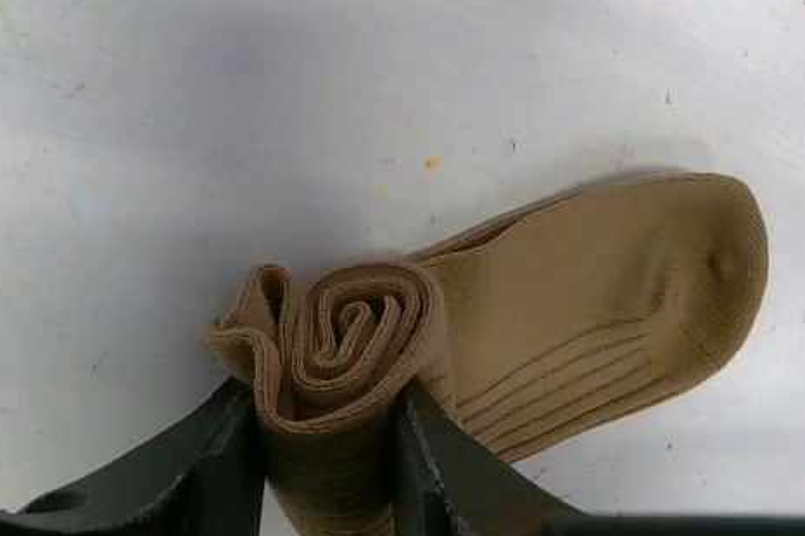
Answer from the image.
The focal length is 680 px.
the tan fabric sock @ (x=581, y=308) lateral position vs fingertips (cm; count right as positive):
+6.6
